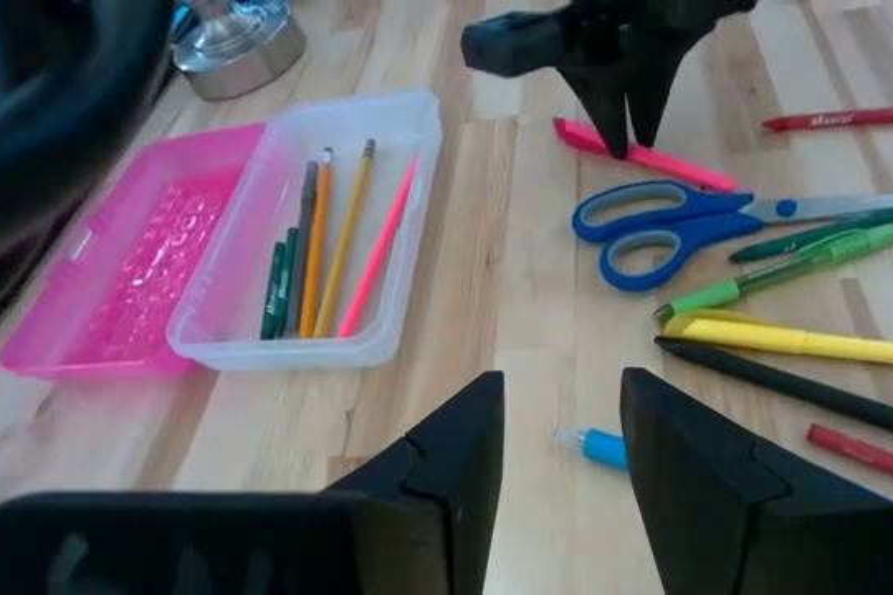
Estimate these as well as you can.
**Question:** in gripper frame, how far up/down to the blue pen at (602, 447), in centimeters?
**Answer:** Down 9 cm.

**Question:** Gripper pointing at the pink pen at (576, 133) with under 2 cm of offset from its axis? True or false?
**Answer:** False.

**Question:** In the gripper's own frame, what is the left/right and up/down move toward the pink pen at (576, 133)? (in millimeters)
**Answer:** Right 30 mm; up 40 mm.

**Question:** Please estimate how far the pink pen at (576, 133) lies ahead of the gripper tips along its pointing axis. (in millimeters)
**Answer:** 285 mm.

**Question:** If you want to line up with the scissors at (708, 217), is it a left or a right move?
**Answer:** Right.

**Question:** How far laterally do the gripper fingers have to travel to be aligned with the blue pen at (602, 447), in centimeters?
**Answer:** Right 3 cm.

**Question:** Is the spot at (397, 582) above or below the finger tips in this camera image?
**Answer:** Below.

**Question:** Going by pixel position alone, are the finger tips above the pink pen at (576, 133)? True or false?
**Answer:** False.

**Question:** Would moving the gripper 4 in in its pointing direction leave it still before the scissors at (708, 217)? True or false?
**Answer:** True.

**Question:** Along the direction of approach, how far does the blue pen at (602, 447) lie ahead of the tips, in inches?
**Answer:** 4 in.

